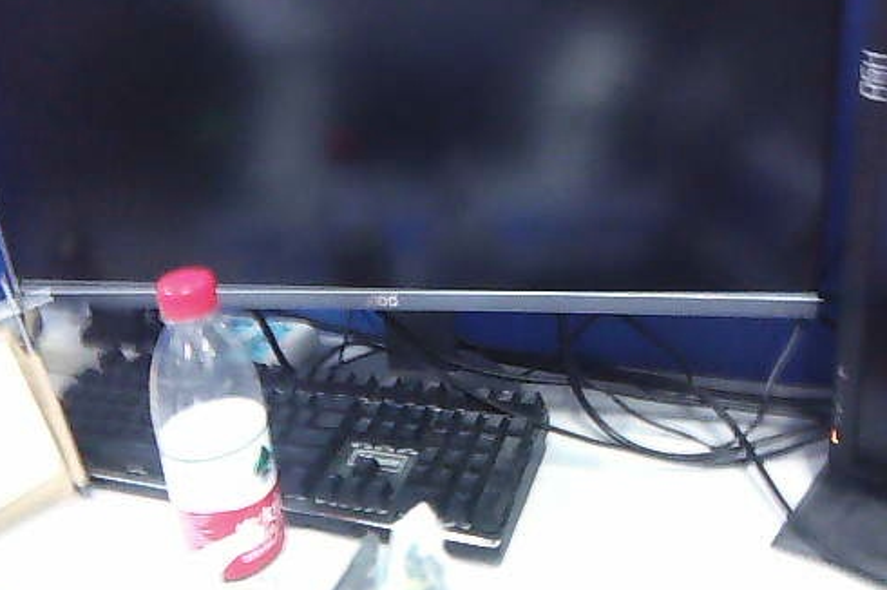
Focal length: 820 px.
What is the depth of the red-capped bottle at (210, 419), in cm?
50.9
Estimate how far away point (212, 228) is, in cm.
62.6
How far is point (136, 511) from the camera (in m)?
0.629
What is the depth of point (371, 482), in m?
0.582
